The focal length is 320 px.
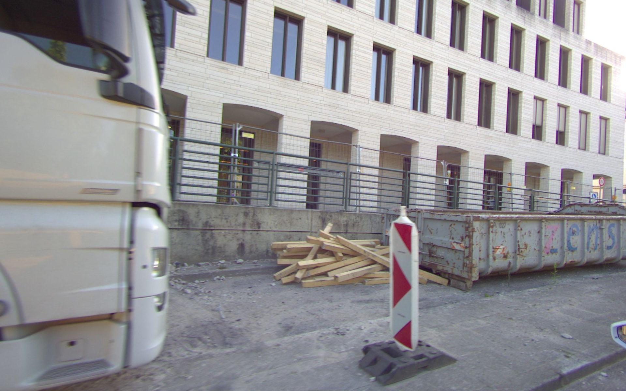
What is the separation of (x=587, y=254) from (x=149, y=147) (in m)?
8.82

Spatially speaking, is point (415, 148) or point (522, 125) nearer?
point (415, 148)

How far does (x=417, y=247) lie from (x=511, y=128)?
685 inches

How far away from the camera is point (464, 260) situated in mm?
5349

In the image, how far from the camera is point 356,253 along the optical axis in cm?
648

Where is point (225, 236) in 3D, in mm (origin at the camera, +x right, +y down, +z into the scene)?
(-1836, 764, 6551)

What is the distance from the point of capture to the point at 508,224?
19.4 ft

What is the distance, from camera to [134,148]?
2.10 m

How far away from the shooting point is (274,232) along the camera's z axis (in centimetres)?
707

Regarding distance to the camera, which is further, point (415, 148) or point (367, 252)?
point (415, 148)

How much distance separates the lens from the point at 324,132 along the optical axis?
16.4 m

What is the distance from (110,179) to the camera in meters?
2.03

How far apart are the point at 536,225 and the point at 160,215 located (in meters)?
6.75

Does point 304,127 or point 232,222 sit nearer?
point 232,222

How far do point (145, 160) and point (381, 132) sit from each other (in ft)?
45.6

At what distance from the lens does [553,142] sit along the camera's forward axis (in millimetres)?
20947

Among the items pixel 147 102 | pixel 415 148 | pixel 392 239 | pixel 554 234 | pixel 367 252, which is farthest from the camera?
pixel 415 148

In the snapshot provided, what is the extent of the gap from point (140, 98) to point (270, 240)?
4574 mm

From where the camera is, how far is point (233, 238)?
21.8 ft

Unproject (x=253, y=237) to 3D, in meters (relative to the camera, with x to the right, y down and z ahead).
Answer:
(-1.32, 0.81, 6.84)

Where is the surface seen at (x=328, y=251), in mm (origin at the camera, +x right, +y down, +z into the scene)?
(254, 1043, 6464)

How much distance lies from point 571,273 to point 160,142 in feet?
27.3

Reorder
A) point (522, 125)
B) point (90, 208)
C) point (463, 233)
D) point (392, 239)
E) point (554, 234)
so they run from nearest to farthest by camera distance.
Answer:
point (90, 208)
point (392, 239)
point (463, 233)
point (554, 234)
point (522, 125)
